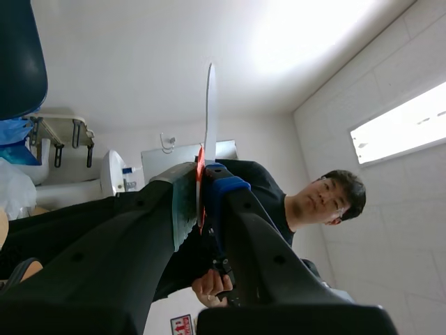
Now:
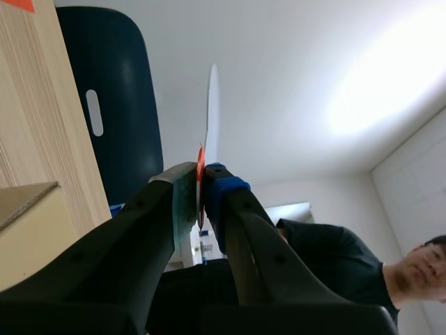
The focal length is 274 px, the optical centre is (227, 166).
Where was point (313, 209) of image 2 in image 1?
[237, 147]
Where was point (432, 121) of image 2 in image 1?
[347, 66]
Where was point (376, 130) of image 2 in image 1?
[299, 70]
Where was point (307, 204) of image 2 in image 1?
[233, 142]
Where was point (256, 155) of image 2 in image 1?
[180, 88]
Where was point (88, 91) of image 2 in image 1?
out of view
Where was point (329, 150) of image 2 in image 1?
[254, 88]
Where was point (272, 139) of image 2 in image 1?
[197, 71]
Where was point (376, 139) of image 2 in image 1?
[298, 79]
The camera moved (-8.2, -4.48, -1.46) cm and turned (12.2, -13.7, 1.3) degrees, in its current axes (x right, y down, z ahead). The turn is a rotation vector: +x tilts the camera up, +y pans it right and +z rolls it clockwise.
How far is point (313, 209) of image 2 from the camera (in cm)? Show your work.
Same point in image 1: (237, 147)
Lens distortion: small
Corrected for the turn = (237, 147) rotated by (-12.2, 13.7, -1.3) degrees = (305, 205)
Disparity in x = 305 − 313 = -8 px, too small to triangulate
Depth ≈ 275.2 cm
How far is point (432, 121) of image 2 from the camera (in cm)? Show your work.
Same point in image 1: (347, 66)
Lens distortion: small
Corrected for the turn = (347, 66) rotated by (-12.2, 13.7, -1.3) degrees = (424, 115)
Disparity in x = 424 − 432 = -8 px, too small to triangulate
Depth ≈ 201.0 cm
